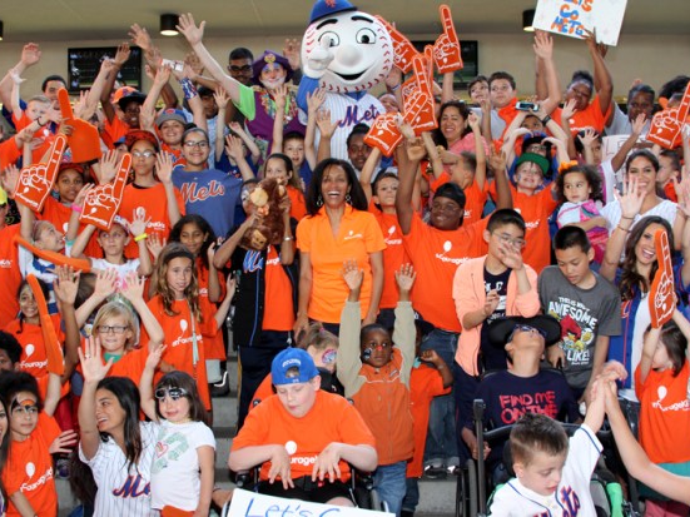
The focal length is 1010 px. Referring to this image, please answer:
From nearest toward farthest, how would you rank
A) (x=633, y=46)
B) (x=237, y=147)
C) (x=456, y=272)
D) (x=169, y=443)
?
1. (x=169, y=443)
2. (x=456, y=272)
3. (x=237, y=147)
4. (x=633, y=46)

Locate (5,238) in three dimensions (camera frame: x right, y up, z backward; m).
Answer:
(-2.50, 0.15, -7.41)

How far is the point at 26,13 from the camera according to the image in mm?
12212

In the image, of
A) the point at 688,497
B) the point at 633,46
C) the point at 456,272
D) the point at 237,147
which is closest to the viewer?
the point at 688,497

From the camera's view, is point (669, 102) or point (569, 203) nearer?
point (569, 203)

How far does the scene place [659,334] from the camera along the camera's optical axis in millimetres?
5607

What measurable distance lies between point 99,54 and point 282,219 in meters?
7.92

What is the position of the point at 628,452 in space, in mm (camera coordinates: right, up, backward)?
(1237, -848, -4432)

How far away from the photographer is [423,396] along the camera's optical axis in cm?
640

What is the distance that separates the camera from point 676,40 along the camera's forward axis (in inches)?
540

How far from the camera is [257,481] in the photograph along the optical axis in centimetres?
490

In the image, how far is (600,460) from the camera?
487 cm

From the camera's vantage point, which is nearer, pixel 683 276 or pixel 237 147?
pixel 683 276

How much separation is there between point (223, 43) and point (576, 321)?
898 centimetres

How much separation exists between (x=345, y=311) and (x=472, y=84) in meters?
4.29

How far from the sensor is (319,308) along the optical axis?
6631mm

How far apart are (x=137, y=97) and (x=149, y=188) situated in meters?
1.87

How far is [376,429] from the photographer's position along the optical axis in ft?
19.1

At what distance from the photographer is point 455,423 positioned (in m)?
6.52

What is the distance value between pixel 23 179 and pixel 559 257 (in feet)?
12.2

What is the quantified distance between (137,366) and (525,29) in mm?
8434

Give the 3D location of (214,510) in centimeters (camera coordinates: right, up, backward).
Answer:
(-70, -136, -545)

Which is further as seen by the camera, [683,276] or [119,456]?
[683,276]
